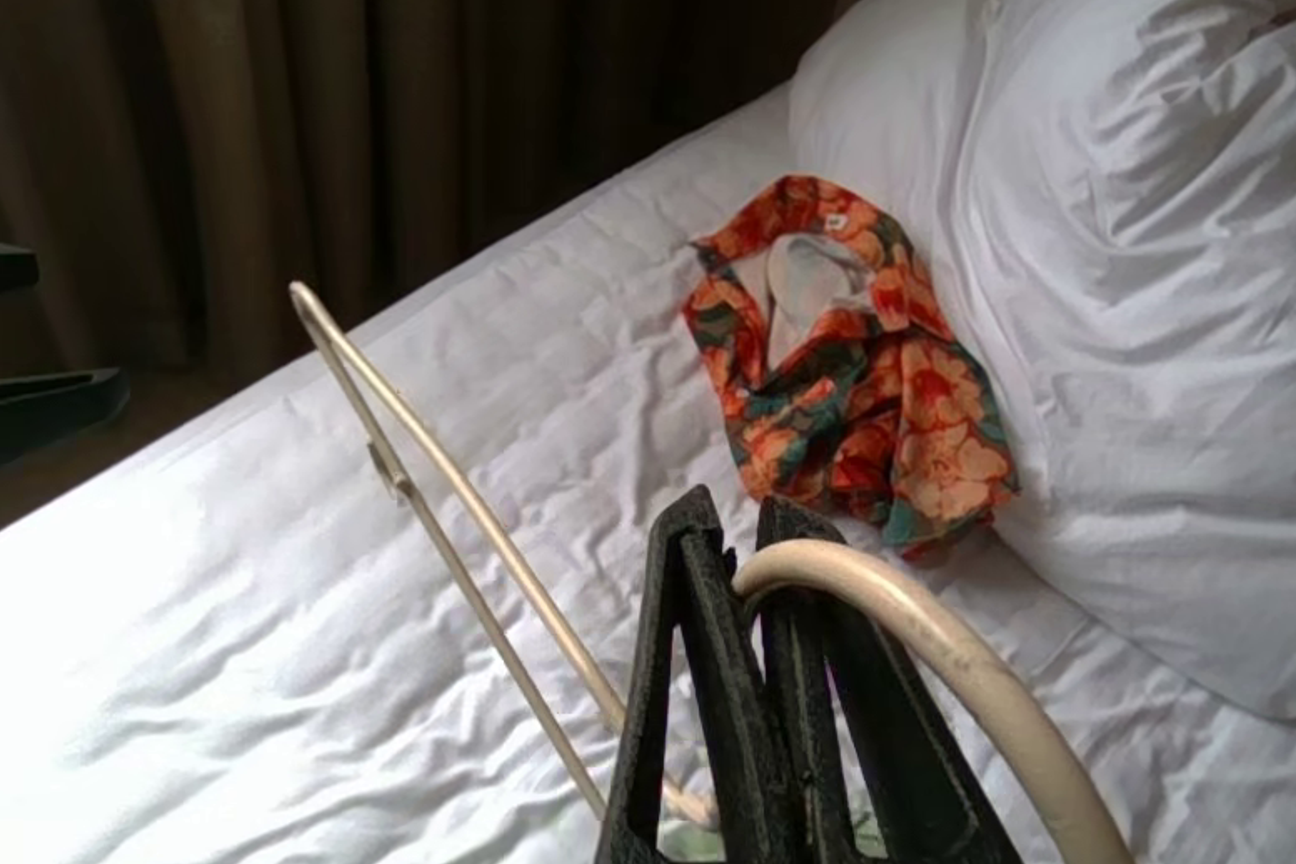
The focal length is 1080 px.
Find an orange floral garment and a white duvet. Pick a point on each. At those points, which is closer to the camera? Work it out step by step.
Orange floral garment: at (859, 422), depth ≈ 92.9 cm
White duvet: at (155, 769), depth ≈ 75.0 cm
Depths: 75.0 < 92.9
Closer to the camera: white duvet
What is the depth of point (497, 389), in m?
0.996
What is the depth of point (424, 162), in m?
1.624
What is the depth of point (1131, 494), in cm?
88.3
